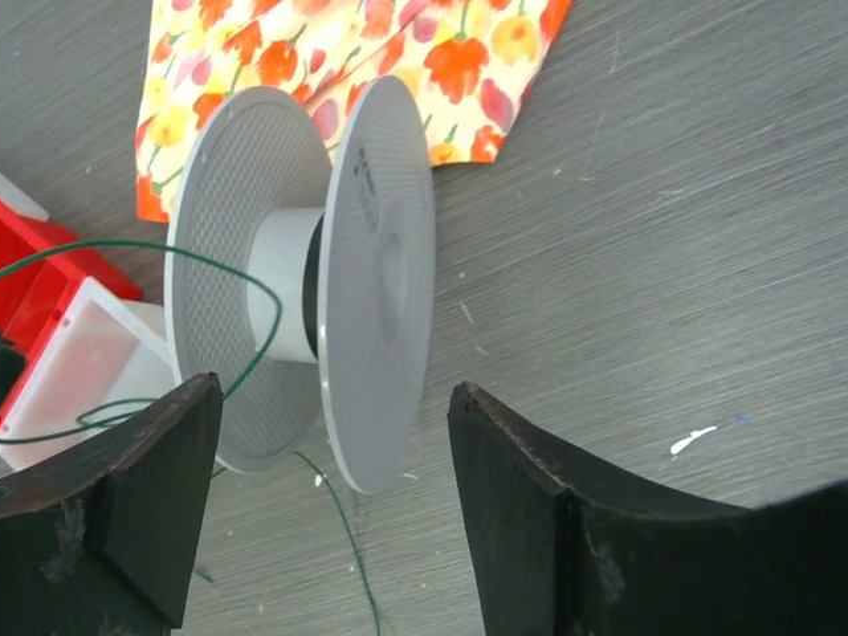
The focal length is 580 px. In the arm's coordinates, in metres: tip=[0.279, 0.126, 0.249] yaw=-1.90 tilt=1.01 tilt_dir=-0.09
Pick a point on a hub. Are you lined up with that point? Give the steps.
Hub: at (282, 285)
Spot straight below the gripper: (467, 386)
Offset right in the picture ≈ -0.059 m
Offset up in the picture ≈ 0.046 m
Picture right, in the arm's axes = (cos(yaw), sin(yaw)) = (cos(-1.90), sin(-1.90)) = (-0.323, -0.946)
Picture up, in the arm's axes = (-sin(yaw), cos(yaw)) = (0.946, -0.323)
Move = offset right * picture right + offset up * picture up = -0.059 * (-0.323, -0.946) + 0.046 * (0.946, -0.323) = (0.063, 0.041) m
New position = tip + move = (0.279, 0.126) + (0.063, 0.041) = (0.342, 0.167) m
Length of the move = sqrt(0.063^2 + 0.041^2) = 0.075 m
Lined up (within 0.02 m)? 0.075 >= 0.02, so no
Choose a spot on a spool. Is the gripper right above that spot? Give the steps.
Spool: at (379, 266)
Spot straight below the gripper: (467, 386)
Offset right in the picture ≈ -0.013 m
Offset up in the picture ≈ 0.051 m
Picture right, in the arm's axes = (cos(yaw), sin(yaw)) = (cos(-1.90), sin(-1.90)) = (-0.323, -0.946)
Picture up, in the arm's axes = (-sin(yaw), cos(yaw)) = (0.946, -0.323)
Move = offset right * picture right + offset up * picture up = -0.013 * (-0.323, -0.946) + 0.051 * (0.946, -0.323) = (0.052, -0.004) m
New position = tip + move = (0.279, 0.126) + (0.052, -0.004) = (0.331, 0.122) m
Length of the move = sqrt(0.052^2 + (-0.004)^2) = 0.052 m
Lined up (within 0.02 m)? 0.052 >= 0.02, so no
